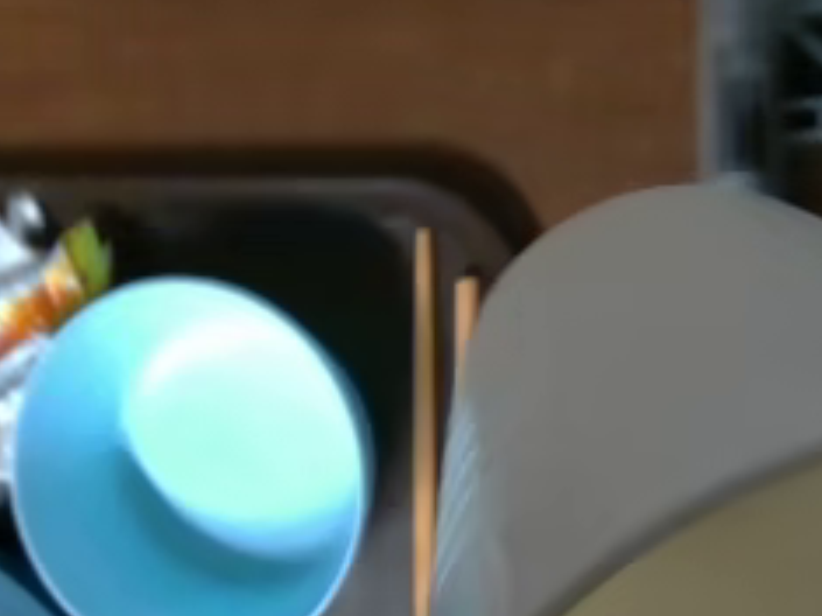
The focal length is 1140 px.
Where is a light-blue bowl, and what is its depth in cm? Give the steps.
Position in the image: (194, 435)
Opposite edges: (54, 341), (323, 611)
Size in pixels = √((323 − 54)² + (611 − 341)²) = 381 px
Physical size ≈ 12.0 cm
Distance = focal length × physical size ÷ size in pixels = 1140 × 12.0 ÷ 381 = 35.9 cm
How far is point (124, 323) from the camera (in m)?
0.362
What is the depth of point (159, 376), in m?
0.393
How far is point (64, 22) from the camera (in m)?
0.410
